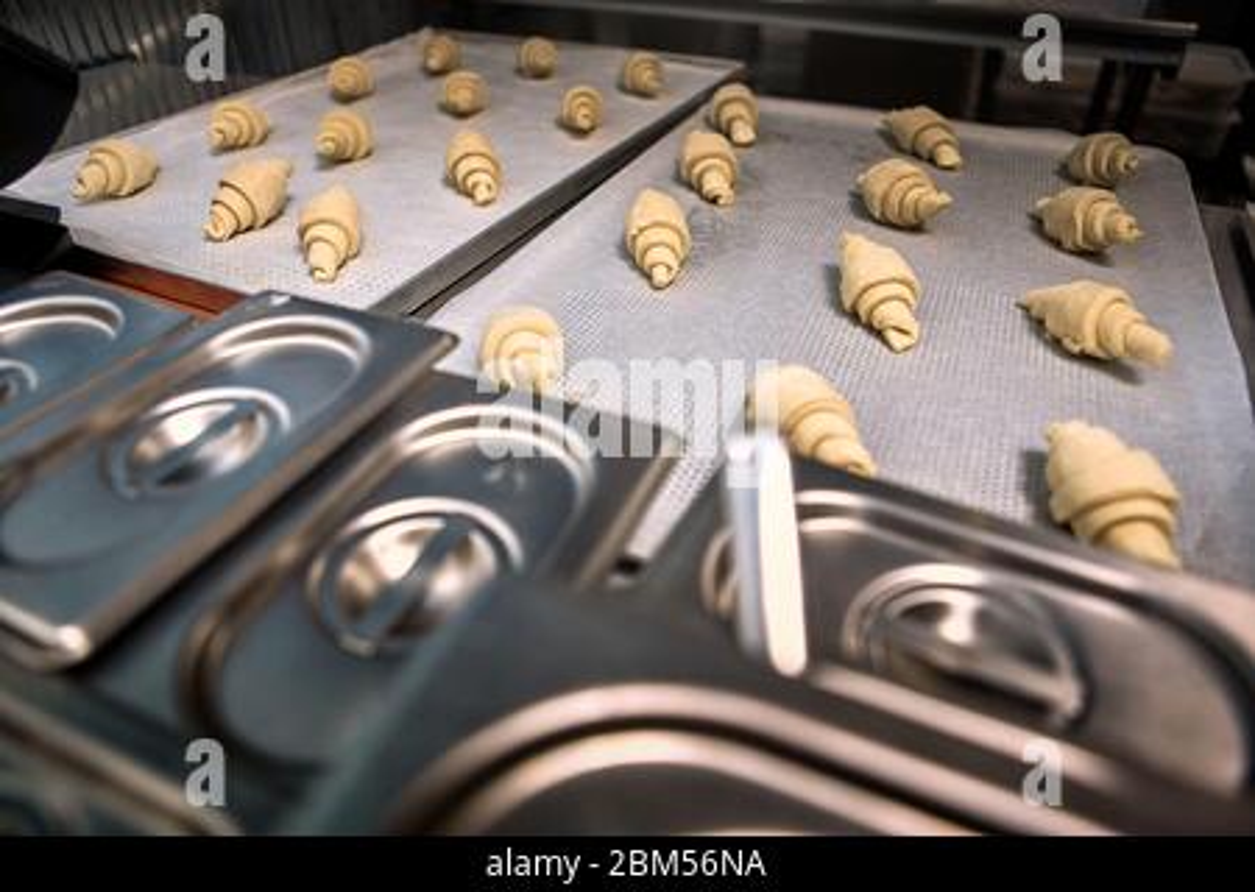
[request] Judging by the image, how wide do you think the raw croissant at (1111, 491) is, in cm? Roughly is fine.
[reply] 5 centimeters
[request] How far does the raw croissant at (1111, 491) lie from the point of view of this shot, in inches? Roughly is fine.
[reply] 21 inches
